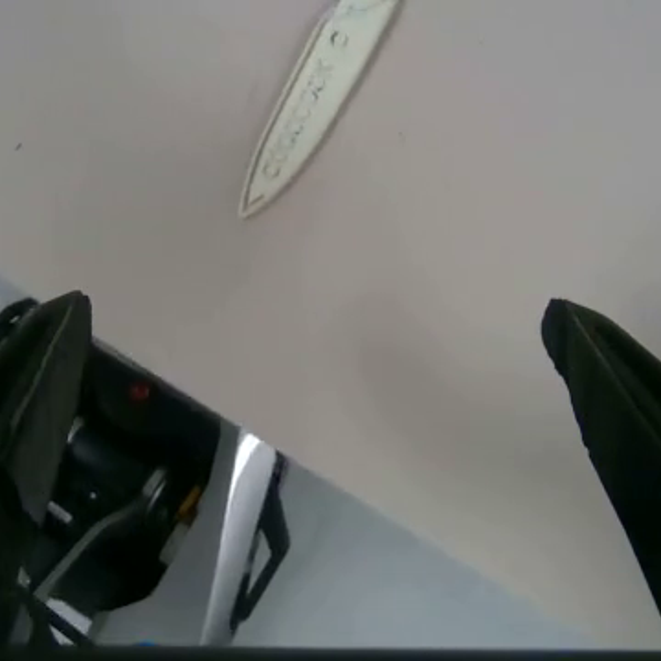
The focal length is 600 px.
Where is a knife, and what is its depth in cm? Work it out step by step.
Pixel: (316, 92)
Edges: (283, 89), (336, 117)
Apparent span = √((336 − 283)² + (117 − 89)²) = 60 px
Real span ≈ 2.9 cm
Depth = focal length × real span / apparent span = 600 × 2.9 / 60 = 29.0 cm
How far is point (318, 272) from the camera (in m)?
0.28
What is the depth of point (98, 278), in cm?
29.0
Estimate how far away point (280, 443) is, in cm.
27.7
